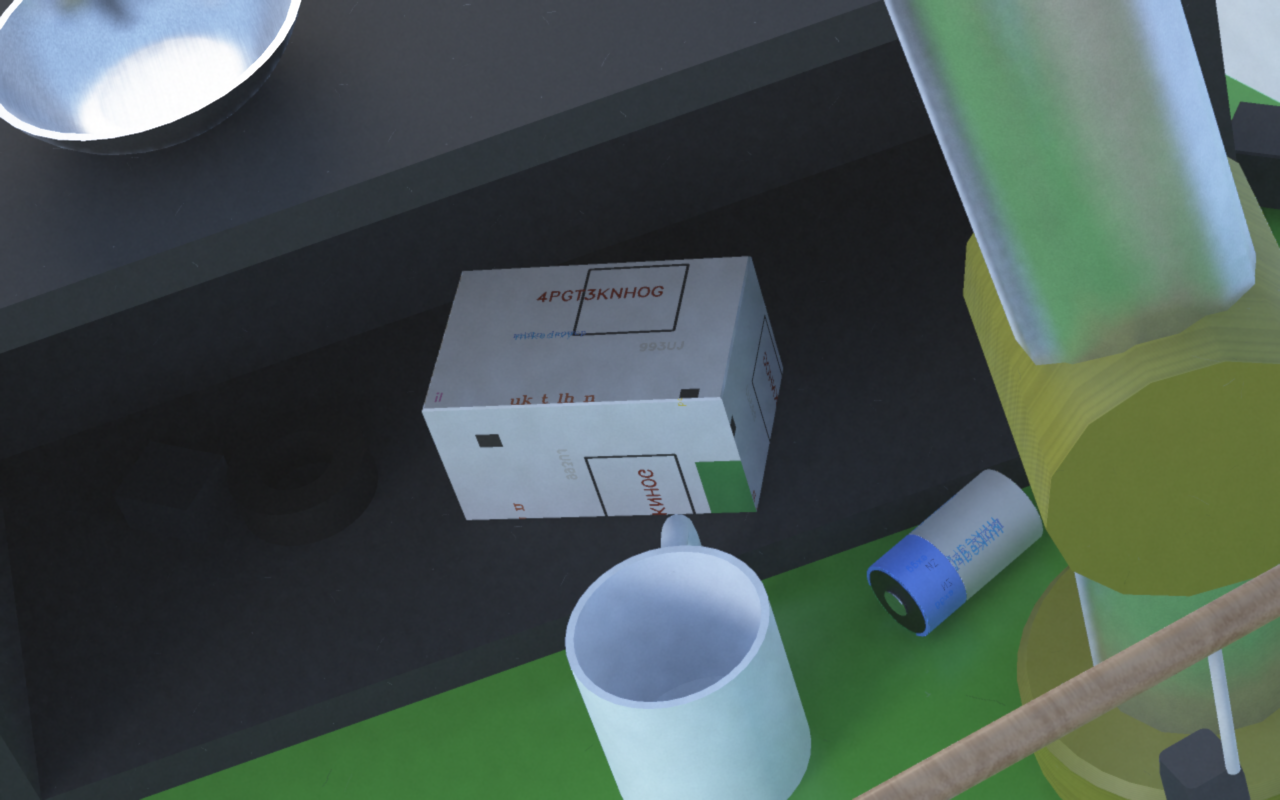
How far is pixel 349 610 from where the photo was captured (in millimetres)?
1204

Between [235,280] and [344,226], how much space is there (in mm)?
264

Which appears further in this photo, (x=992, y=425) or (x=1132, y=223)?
(x=992, y=425)

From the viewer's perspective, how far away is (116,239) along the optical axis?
1.023 meters

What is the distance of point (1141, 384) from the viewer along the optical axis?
902 mm

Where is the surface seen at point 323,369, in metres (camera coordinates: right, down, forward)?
(-0.134, -0.013, 1.304)

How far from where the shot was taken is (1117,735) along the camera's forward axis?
1.056 m

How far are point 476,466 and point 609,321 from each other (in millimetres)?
77

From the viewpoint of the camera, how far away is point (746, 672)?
106.3cm

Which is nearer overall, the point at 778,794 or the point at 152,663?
the point at 778,794

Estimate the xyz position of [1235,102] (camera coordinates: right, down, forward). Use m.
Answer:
(0.255, -0.127, 1.313)

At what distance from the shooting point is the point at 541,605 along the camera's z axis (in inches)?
46.55

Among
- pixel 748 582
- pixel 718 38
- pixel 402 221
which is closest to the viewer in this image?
pixel 718 38

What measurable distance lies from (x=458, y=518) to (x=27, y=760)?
0.631 feet

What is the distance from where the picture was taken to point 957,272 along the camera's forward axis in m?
1.255

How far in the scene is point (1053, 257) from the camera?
2.919 feet

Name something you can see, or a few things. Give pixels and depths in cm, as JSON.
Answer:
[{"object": "bowl", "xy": [135, 68], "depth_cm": 108.0}, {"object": "box", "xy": [606, 390], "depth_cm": 116.1}]

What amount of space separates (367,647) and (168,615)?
91 millimetres
